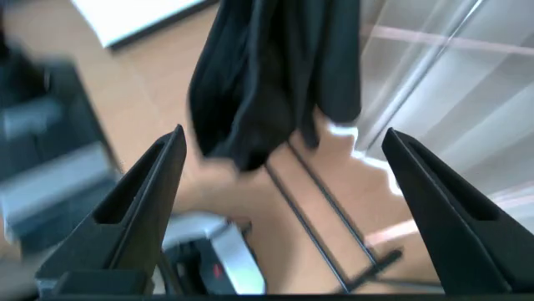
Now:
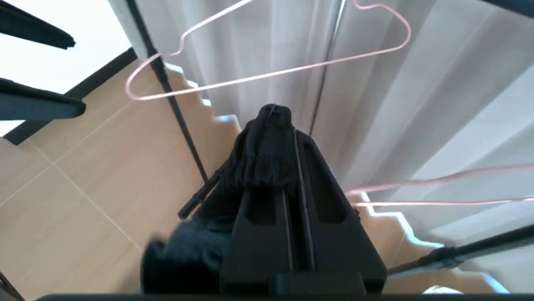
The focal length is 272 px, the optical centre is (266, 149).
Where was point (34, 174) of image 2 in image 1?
[122, 84]
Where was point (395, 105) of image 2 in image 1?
[510, 115]
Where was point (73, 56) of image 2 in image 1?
out of view
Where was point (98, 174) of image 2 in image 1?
[173, 100]
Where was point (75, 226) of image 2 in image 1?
[145, 140]
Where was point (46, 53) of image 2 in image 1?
out of view
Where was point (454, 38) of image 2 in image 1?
out of view
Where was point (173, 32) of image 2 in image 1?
out of view
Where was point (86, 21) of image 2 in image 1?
out of view
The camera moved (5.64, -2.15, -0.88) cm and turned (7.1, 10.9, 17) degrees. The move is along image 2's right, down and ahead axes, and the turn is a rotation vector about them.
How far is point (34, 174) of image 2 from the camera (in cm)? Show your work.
Same point in image 1: (122, 84)
Lens distortion: small
Corrected for the turn = (122, 84) rotated by (-7.1, -10.9, -17) degrees = (41, 170)
Disparity in x = 41 - 34 = 7 px, too small to triangulate
Depth by eye ≈ 141.3 cm
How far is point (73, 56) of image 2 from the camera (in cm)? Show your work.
Same point in image 1: out of view, so can't triangulate
Depth by eye ≈ 155.0 cm
